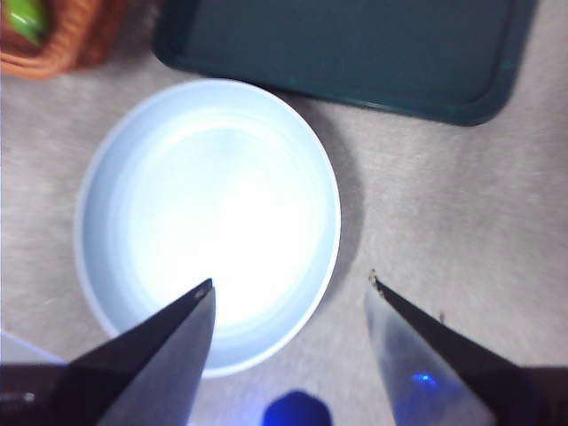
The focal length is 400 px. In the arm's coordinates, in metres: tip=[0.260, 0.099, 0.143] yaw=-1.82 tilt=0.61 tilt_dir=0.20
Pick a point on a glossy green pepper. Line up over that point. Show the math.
Glossy green pepper: at (28, 18)
Where the gripper would land: (348, 286)
Gap right in the picture ≈ -0.251 m
Gap up in the picture ≈ 0.211 m
Picture right, in the arm's axes = (cos(yaw), sin(yaw)) = (cos(-1.82), sin(-1.82)) = (-0.247, -0.969)
Picture up, in the arm's axes = (-sin(yaw), cos(yaw)) = (0.969, -0.247)
Move = gap right × picture right + gap up × picture up = -0.251 × (-0.247, -0.969) + 0.211 × (0.969, -0.247) = (0.266, 0.191) m
Target = tip + move = (0.260, 0.099) + (0.266, 0.191) = (0.526, 0.290) m
Length of the move = √(0.266² + 0.191²) = 0.327 m
Lined up already (within 0.02 m)? 0.327 ≥ 0.02, so no
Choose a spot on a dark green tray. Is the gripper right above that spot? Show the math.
Dark green tray: at (437, 59)
Where the gripper would land: (348, 286)
Gap right in the picture ≈ 0.060 m
Gap up in the picture ≈ 0.143 m
Picture right, in the arm's axes = (cos(yaw), sin(yaw)) = (cos(-1.82), sin(-1.82)) = (-0.247, -0.969)
Picture up, in the arm's axes = (-sin(yaw), cos(yaw)) = (0.969, -0.247)
Move = gap right × picture right + gap up × picture up = 0.060 × (-0.247, -0.969) + 0.143 × (0.969, -0.247) = (0.124, -0.093) m
Target = tip + move = (0.260, 0.099) + (0.124, -0.093) = (0.384, 0.006) m
Length of the move = √(0.124² + (-0.093)²) = 0.155 m
Lined up (within 0.02 m)? 0.155 ≥ 0.02, so no
